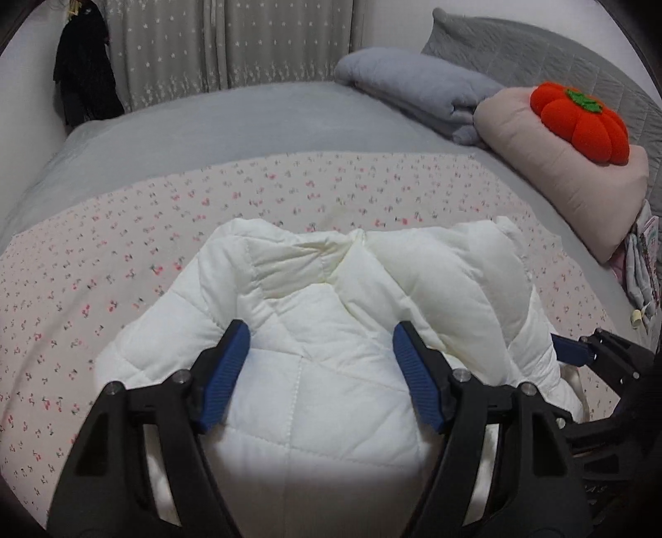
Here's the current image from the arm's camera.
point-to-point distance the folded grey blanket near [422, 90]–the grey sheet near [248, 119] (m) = 0.54
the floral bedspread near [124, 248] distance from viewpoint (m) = 0.25
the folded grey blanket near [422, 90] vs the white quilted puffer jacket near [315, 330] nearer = white quilted puffer jacket
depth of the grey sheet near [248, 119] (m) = 0.59
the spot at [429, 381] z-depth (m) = 0.07
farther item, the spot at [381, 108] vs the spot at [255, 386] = spot at [381, 108]
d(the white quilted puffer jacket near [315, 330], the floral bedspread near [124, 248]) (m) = 0.29
